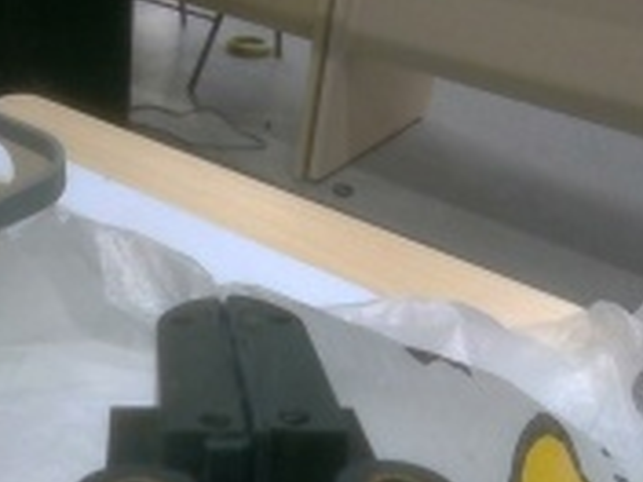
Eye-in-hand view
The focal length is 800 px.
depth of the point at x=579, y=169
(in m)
2.276 meters
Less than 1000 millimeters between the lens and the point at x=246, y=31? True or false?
False
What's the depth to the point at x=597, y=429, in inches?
13.7 inches
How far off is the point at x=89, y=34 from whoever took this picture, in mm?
1548 millimeters
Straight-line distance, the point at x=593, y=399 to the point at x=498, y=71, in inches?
55.0 inches
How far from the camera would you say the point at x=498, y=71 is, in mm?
1681 millimeters
